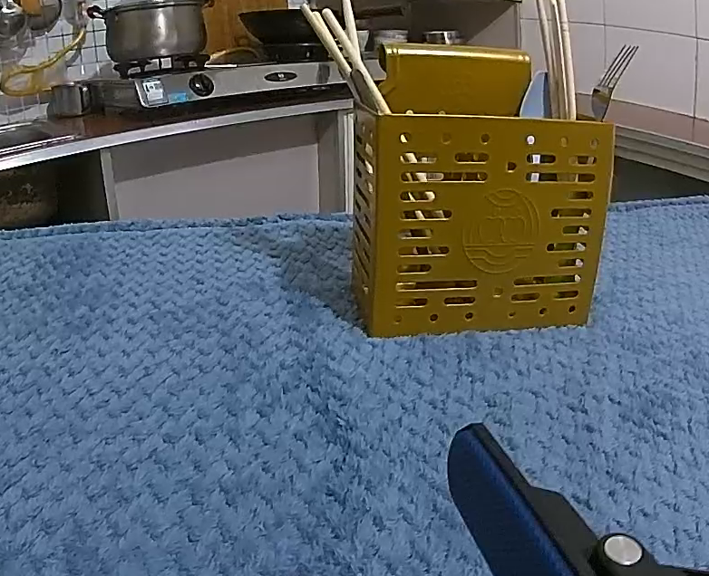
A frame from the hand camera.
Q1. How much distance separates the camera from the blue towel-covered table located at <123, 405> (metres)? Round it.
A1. 0.26

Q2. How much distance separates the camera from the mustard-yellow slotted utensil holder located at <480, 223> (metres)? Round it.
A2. 0.31

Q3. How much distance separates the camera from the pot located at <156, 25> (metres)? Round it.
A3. 1.11

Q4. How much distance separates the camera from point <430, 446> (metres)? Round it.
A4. 0.25

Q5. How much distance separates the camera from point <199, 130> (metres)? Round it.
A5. 1.12

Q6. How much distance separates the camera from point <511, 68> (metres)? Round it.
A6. 0.35

